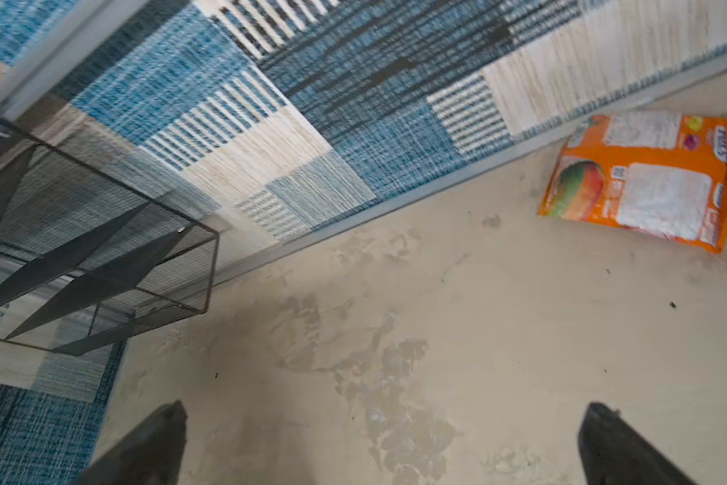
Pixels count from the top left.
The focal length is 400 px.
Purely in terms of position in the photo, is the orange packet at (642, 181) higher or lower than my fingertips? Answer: Higher.
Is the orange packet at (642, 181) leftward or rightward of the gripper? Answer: Right.
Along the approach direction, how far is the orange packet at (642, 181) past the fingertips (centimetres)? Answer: 27.5 centimetres.
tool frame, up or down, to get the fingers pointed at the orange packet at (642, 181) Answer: Down.
